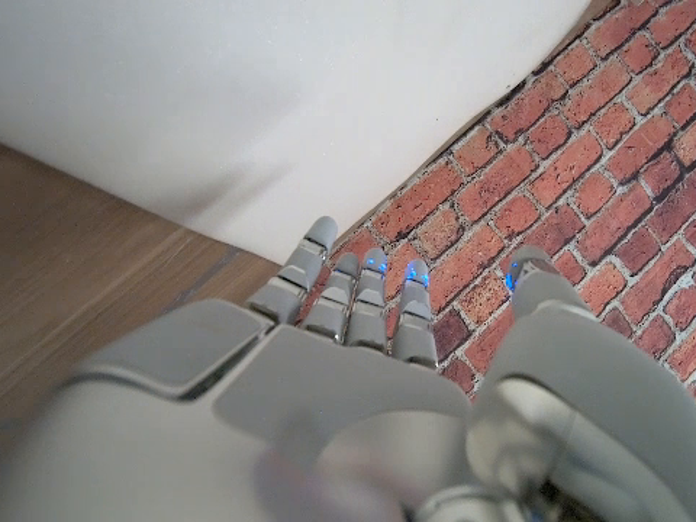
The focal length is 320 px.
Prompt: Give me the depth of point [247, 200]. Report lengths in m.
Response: About 0.250 m.

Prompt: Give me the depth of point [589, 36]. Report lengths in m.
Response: About 0.615 m.

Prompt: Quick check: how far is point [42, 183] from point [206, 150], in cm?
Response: About 6.6 cm.

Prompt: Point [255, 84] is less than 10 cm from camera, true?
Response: No.

